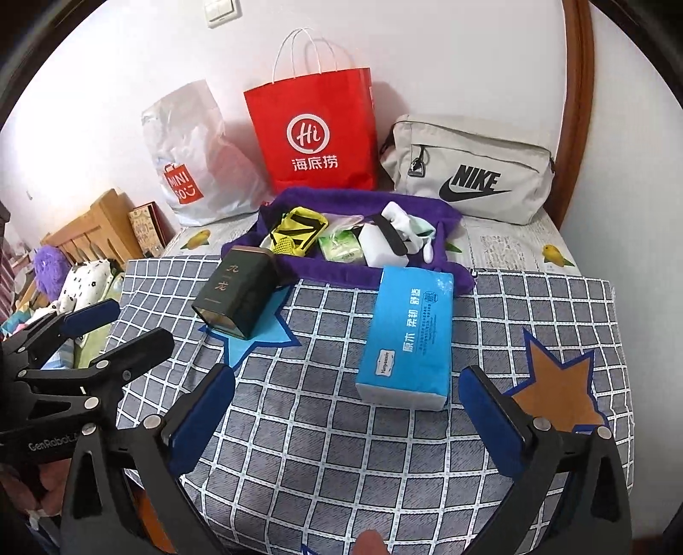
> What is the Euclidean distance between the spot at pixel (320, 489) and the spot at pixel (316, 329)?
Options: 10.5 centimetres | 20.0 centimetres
20.0 centimetres
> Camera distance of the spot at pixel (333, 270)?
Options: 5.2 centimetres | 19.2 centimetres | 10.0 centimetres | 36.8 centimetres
36.8 centimetres
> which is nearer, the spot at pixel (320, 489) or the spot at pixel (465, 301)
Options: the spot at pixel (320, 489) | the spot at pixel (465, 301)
the spot at pixel (320, 489)
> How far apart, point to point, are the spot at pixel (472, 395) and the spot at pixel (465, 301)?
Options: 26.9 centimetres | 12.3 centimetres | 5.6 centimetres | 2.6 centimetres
26.9 centimetres
